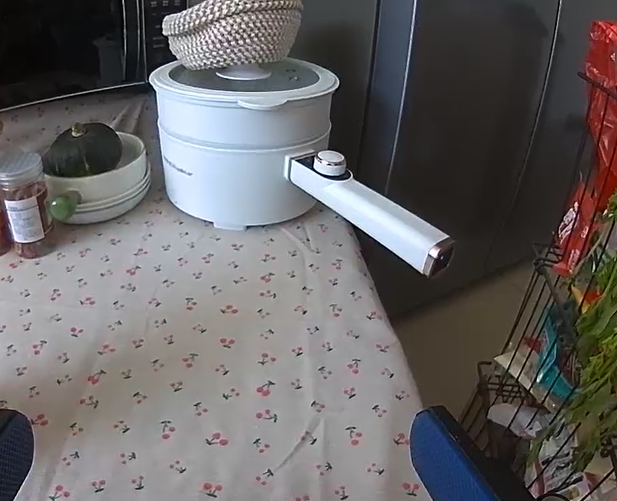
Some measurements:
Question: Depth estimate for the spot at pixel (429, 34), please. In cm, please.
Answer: 55.0 cm.

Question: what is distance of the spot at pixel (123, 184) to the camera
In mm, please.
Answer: 530 mm.

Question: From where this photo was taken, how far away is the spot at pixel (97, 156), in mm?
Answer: 525 mm.

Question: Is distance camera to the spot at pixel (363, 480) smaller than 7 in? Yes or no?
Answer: No.

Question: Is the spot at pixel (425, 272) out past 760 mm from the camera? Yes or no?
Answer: No.

